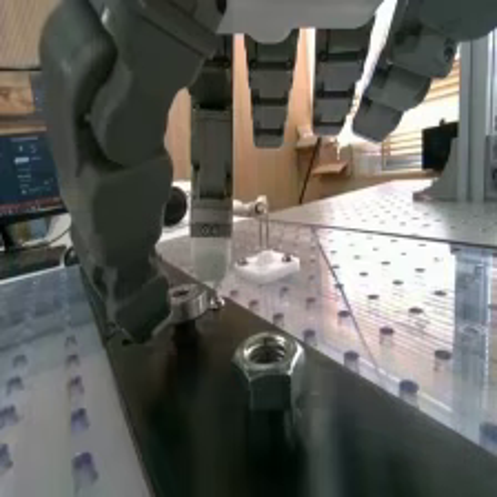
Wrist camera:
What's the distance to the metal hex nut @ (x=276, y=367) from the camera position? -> Roughly 80 mm.
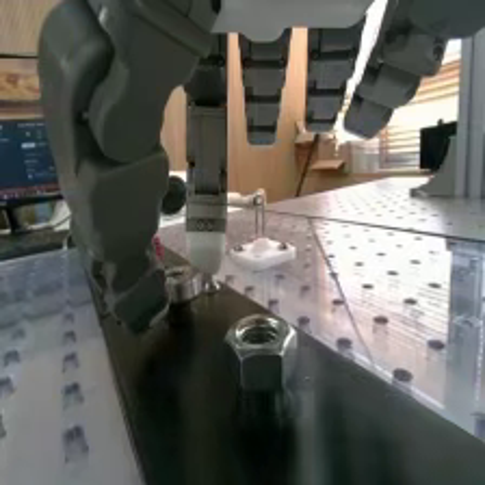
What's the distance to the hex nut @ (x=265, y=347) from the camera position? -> Roughly 78 mm.
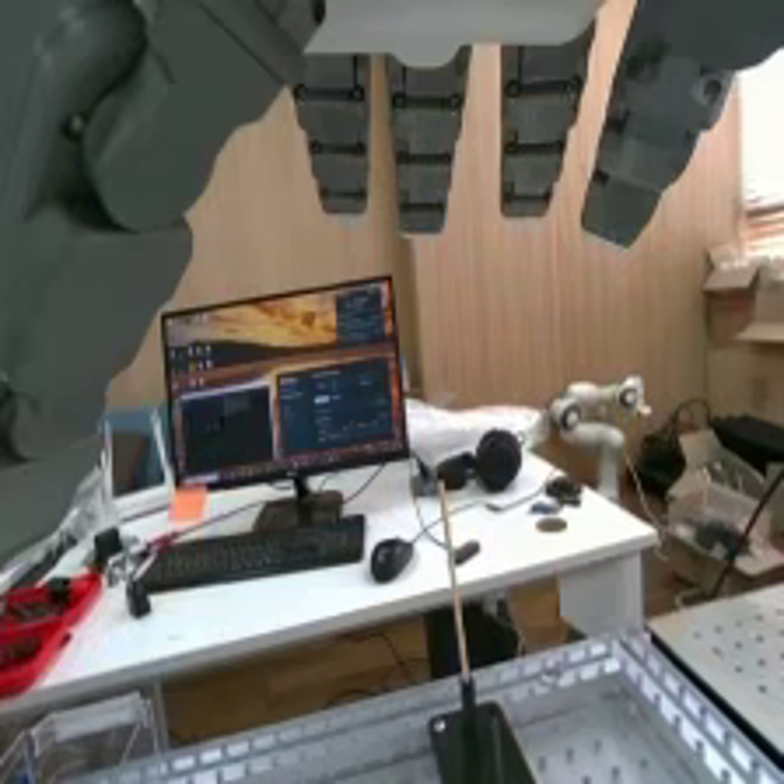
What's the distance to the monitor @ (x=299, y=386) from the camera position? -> Roughly 1105 mm.
